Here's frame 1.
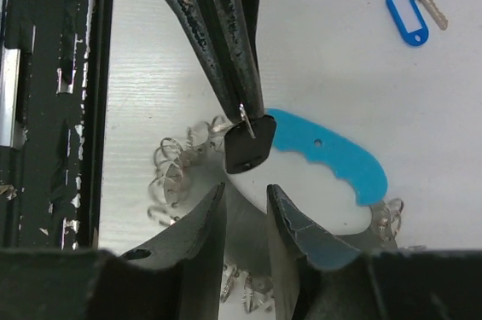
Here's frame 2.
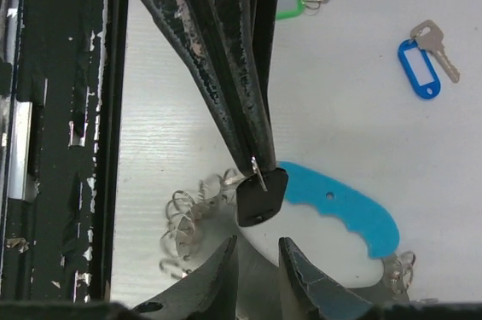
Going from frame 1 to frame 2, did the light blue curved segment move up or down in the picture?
down

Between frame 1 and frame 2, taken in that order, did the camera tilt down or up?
up

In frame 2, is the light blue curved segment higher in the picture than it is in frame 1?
no

